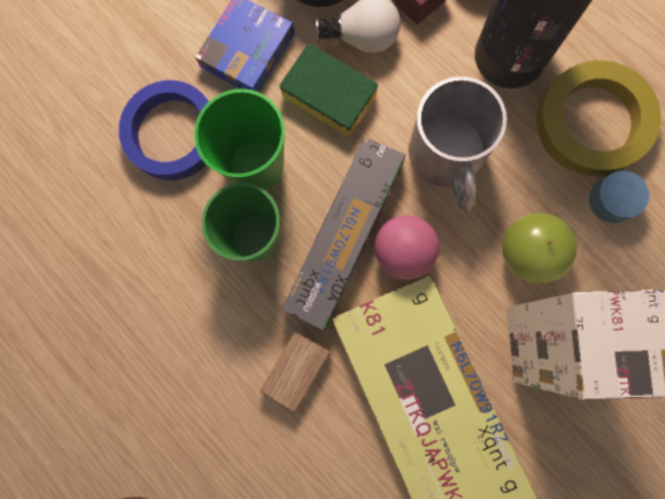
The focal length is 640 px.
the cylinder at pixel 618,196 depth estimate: 25 inches.
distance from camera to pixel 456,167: 23 inches.
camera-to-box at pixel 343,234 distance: 24 inches.
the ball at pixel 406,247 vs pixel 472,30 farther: Pixel 472,30.
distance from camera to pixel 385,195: 25 inches.
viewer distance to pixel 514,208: 26 inches.
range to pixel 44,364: 26 inches.
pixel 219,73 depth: 26 inches.
